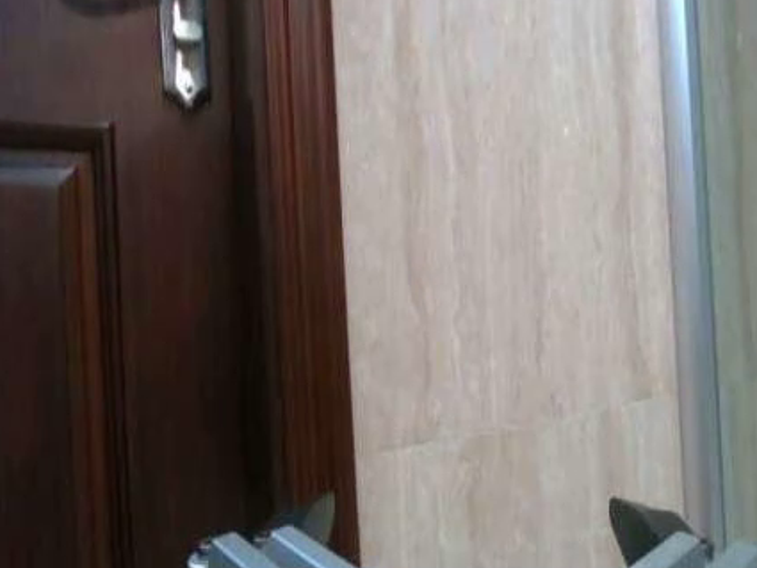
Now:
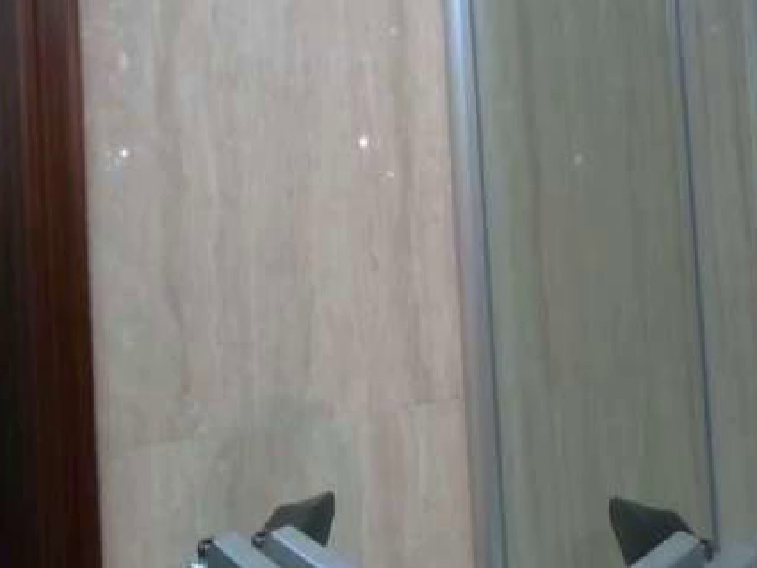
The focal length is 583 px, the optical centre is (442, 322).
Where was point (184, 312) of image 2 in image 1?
[425, 297]
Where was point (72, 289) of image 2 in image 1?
[327, 271]
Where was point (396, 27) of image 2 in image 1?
out of view
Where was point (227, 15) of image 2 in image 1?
out of view
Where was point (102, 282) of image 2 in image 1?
[349, 263]
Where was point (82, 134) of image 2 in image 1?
[333, 93]
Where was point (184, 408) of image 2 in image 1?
[427, 406]
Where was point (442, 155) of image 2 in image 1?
[656, 123]
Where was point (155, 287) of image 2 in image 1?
[398, 269]
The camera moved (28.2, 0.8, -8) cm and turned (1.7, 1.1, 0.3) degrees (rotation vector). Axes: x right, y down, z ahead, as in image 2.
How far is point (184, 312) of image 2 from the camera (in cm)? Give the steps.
In image 1: (425, 297)
Lens distortion: small
With the camera's turn undone = (425, 297) rotated by (-1.7, -1.1, -0.3) degrees = (414, 314)
Parallax in x = 414 − 184 = 230 px
Pixels from centre = 414 − 442 = -28 px
Depth = (focal length × move right − pixels from centre × move ahead) / parallax = (583 × 28.2 − (-28) × (-8)) / 230 = (16440.6 − 224) / 230 = 16216.6 / 230 = 70.5 cm
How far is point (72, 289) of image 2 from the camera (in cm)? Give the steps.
In image 1: (327, 271)
Lens distortion: small, but non-square pixels can throw off triangulation
Estimated depth ≈ 63.0 cm
